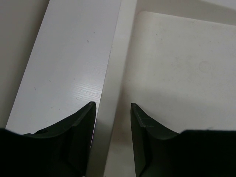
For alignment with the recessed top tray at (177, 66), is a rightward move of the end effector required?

Yes.

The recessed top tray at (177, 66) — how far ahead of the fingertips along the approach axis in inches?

1.4 in or so.

